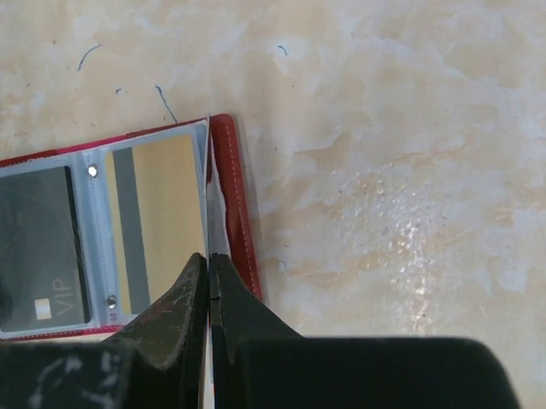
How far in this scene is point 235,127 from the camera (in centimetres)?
22.0

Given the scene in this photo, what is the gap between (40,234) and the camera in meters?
0.219

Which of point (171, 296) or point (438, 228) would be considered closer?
point (171, 296)

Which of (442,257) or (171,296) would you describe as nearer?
(171,296)

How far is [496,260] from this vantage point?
20.9cm

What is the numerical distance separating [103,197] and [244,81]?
9.6cm

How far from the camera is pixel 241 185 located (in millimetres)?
213

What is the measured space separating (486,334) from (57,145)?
24.0 cm

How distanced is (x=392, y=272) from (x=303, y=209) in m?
0.052

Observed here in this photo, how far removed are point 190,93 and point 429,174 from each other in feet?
0.412

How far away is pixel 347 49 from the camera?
0.704ft

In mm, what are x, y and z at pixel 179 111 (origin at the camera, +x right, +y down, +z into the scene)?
(-50, -50, 222)

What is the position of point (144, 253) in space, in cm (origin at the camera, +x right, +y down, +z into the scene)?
(-6.6, 2.5, 21.4)

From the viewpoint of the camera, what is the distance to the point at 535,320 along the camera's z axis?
8.18 inches

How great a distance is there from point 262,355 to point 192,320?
0.057 metres

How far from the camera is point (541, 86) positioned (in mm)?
207

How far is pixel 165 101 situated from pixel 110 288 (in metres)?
0.104

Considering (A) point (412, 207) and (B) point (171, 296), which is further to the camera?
(A) point (412, 207)

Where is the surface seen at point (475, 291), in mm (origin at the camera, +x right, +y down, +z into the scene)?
(93, 41, 210)

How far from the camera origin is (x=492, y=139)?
0.686 feet

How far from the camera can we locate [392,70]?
21.3 cm
